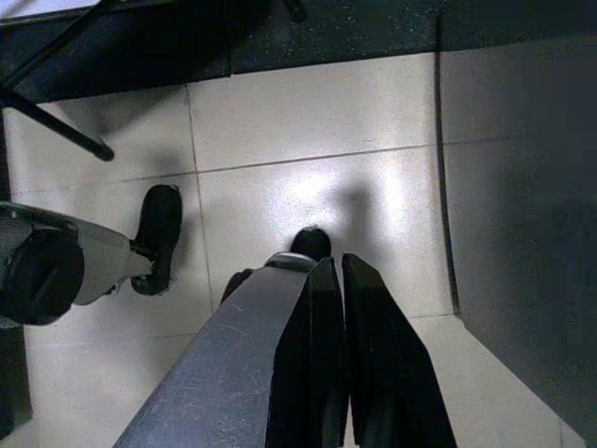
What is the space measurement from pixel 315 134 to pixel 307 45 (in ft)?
0.478

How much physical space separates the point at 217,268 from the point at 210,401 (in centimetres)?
55.7

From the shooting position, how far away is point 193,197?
0.655 meters

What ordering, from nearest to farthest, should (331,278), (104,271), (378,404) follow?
1. (378,404)
2. (331,278)
3. (104,271)

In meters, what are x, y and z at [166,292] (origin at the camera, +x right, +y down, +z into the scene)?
(-0.236, 0.133, 0.669)

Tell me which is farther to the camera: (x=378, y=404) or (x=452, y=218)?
(x=452, y=218)

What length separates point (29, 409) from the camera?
2.286 ft

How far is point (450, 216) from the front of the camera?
56.0 centimetres

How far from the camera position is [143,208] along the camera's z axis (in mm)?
643

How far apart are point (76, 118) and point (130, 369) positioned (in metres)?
0.461

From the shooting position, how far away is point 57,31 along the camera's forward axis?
639 mm

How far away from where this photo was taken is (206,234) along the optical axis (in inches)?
25.85

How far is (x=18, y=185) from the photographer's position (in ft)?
2.224

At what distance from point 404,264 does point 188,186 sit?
0.394 m

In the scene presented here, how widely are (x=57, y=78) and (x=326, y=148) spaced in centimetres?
48.5

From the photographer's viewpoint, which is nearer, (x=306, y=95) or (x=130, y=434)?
(x=130, y=434)

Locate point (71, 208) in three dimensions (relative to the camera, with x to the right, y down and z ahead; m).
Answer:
(-0.409, -0.018, 0.672)

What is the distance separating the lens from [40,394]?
69.3 centimetres

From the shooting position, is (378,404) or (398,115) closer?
(378,404)

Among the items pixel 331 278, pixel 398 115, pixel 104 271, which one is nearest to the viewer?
pixel 331 278

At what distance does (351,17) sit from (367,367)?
2.130 ft

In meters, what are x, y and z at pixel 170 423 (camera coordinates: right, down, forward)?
(-0.037, 0.059, 0.107)

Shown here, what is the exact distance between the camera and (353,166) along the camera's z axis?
0.629 metres
